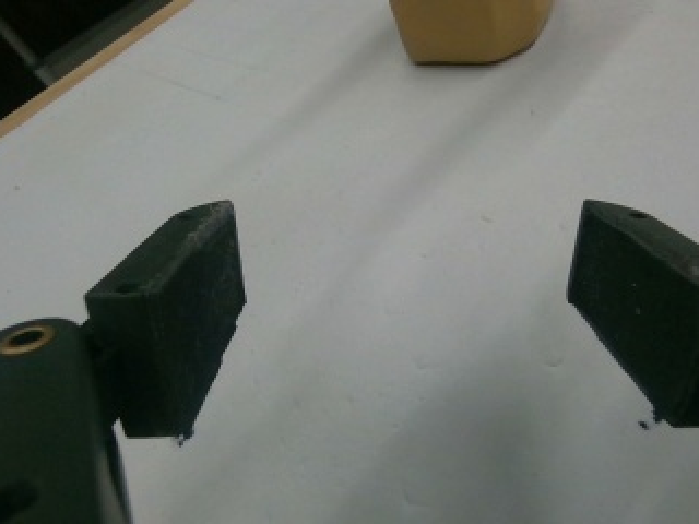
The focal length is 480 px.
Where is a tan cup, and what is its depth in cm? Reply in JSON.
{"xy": [457, 31], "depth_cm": 20.5}
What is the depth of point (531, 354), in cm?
13.1
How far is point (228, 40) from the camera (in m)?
0.318
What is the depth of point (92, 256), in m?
0.214
